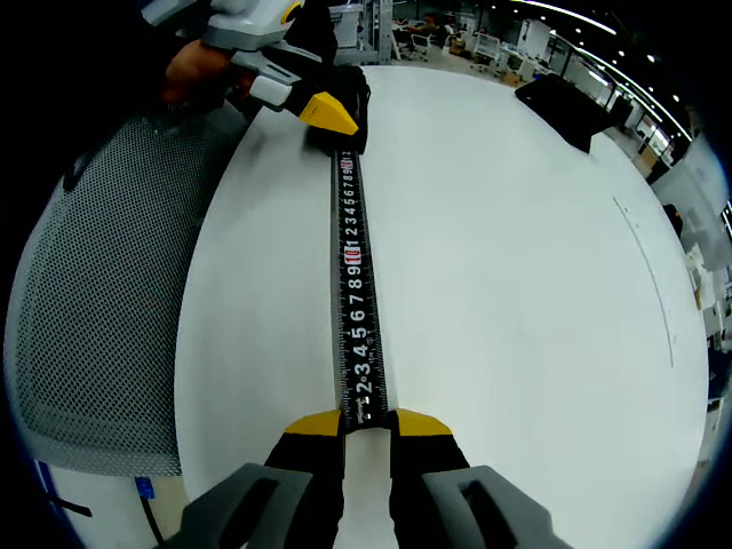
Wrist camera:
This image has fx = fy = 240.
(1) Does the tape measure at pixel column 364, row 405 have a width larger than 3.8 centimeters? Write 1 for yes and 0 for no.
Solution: 0
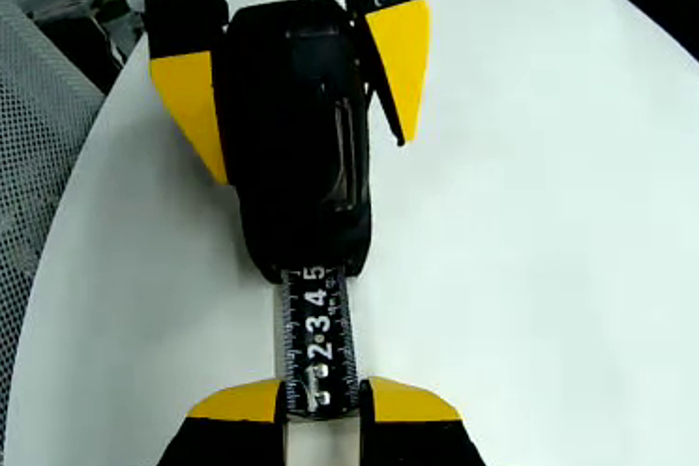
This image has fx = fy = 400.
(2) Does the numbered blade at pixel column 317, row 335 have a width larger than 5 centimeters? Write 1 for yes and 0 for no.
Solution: 0
